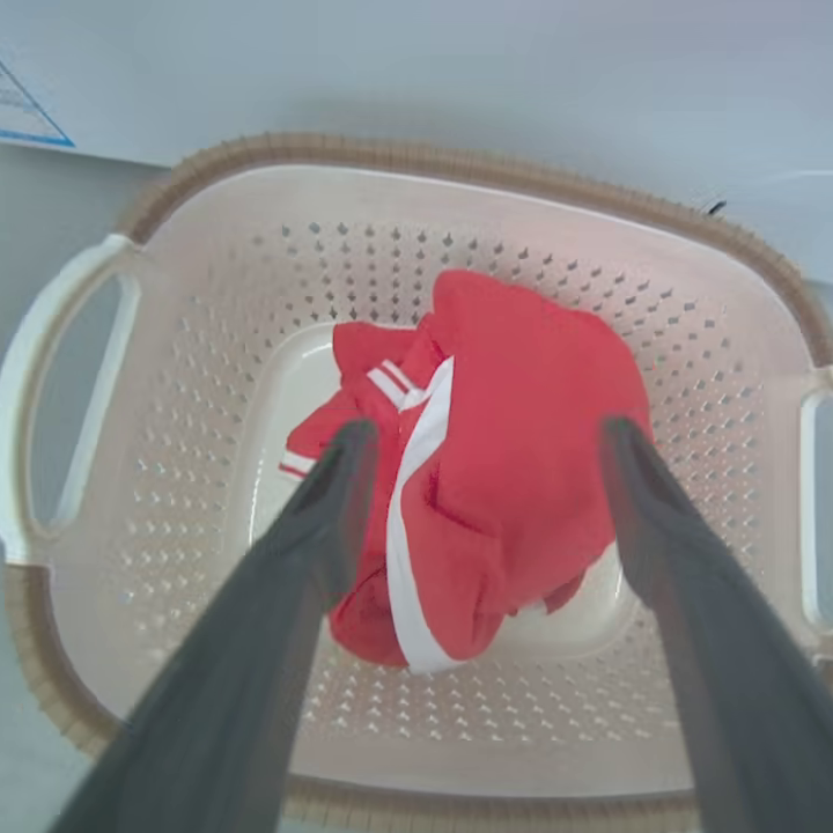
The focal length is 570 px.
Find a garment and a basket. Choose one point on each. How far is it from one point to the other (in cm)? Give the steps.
Garment: at (486, 389), depth ≈ 23.6 cm
Basket: at (296, 235), depth ≈ 27.7 cm
Difference in the image plane ≈ 12.1 cm
Depth difference = 27.7 - 23.6 = 4.1 cm
Straight-line distance = √(difference in the image plane² + depth difference²) = √(12.1² + 4.1²) = 12.8 cm
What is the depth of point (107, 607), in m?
0.211
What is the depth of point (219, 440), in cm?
31.4
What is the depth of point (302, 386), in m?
0.357
